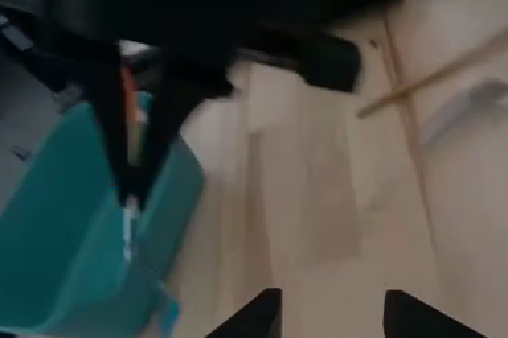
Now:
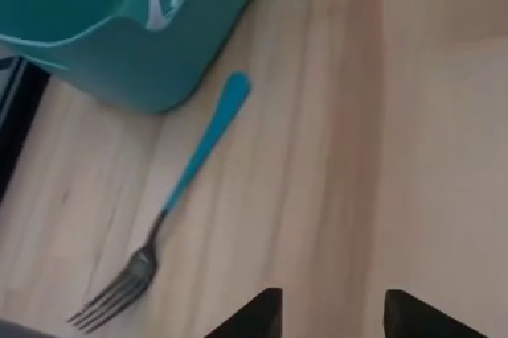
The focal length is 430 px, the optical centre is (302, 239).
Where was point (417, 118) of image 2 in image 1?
[299, 328]
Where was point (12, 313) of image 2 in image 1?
out of view
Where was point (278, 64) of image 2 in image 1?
[199, 287]
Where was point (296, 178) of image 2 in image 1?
out of view
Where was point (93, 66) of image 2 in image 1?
[54, 328]
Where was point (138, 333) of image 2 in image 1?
out of view
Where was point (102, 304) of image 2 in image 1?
out of view
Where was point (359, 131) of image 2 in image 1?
out of view
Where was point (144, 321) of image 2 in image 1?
out of view
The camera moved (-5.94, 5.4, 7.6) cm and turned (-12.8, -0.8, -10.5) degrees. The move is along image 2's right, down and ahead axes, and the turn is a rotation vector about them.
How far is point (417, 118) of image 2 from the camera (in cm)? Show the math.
In image 1: (299, 328)
Lens distortion: small
Corrected for the turn = (299, 328) rotated by (12.8, 0.8, 10.5) degrees = (298, 230)
Shift in x = 298 - 417 = -119 px
Pixels from centre = 298 - 302 = -4 px
Depth = (focal length · move right - pixels from centre · move ahead) / shift = (430 · (-5.94) - (-4) · 7.6) / (-119) = (-2554.2 - (-30.4)) / (-119) = -2523.8 / (-119) = 21.2 cm
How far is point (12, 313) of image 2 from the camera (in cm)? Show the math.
In image 1: out of view, so can't triangulate
Depth by eye ≈ 26.6 cm
